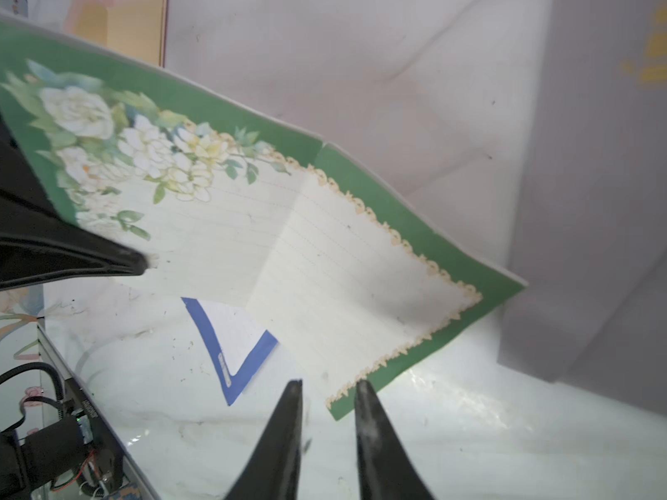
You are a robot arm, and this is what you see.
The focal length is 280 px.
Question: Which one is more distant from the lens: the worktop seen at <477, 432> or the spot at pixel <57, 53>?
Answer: The worktop seen at <477, 432>

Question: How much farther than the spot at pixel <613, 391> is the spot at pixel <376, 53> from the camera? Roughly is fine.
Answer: 0.03 m

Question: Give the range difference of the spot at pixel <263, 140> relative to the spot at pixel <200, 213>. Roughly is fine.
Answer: -0.02 m

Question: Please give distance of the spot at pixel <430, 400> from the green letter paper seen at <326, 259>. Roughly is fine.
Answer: 0.08 m

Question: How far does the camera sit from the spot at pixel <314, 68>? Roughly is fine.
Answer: 0.15 m

